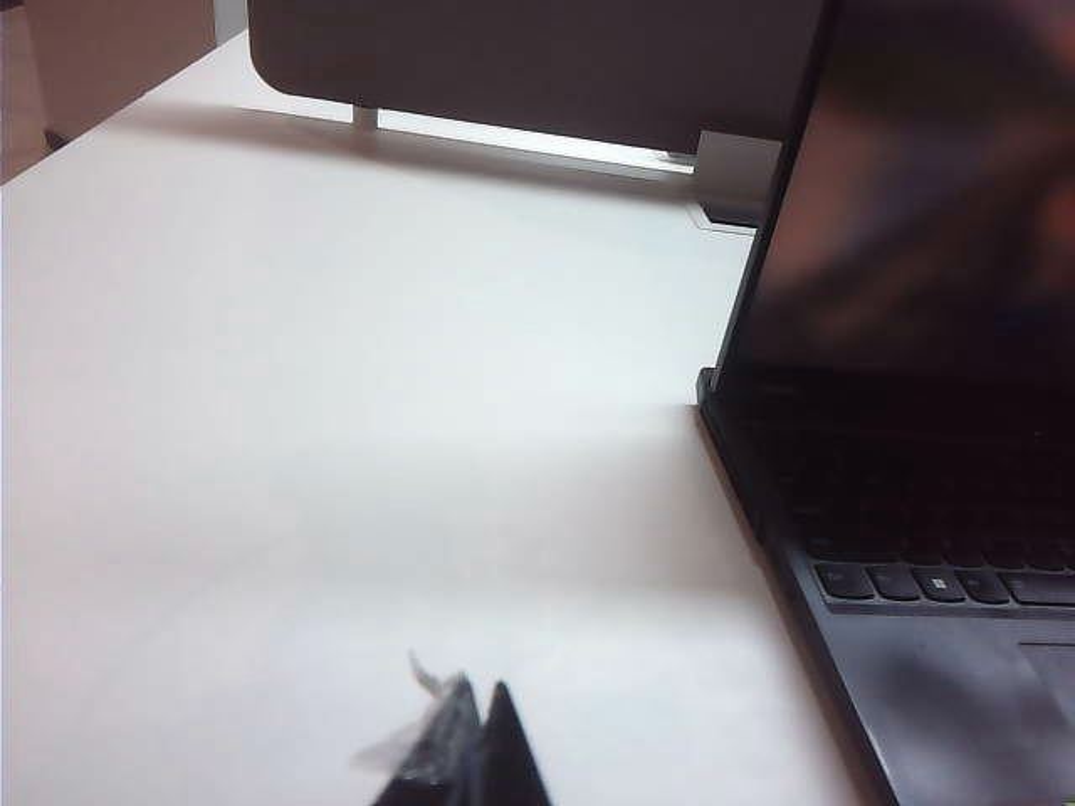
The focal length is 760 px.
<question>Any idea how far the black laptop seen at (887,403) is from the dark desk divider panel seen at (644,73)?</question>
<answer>0.44 metres or so.</answer>
